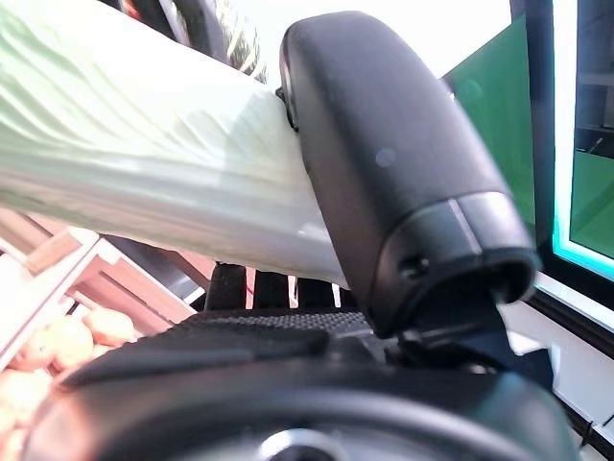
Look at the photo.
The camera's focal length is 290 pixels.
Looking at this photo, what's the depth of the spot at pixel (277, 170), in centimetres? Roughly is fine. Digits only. 9
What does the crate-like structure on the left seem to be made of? Light-coloured wood
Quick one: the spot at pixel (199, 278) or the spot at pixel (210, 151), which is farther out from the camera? spot at pixel (199, 278)
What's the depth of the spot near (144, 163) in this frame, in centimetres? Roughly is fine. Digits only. 9
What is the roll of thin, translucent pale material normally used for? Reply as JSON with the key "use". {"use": "bagging or wrapping items"}
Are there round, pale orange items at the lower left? Yes, several round, pale orange items are there.
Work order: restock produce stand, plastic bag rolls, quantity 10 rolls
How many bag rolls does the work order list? 10 rolls
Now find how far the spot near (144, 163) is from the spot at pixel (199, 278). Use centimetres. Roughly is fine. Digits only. 46
